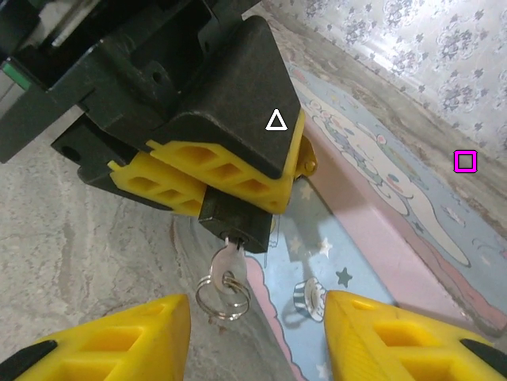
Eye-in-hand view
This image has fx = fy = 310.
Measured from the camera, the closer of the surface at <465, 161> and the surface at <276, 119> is the surface at <276, 119>.
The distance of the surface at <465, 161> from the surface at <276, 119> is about 45.3 centimeters.
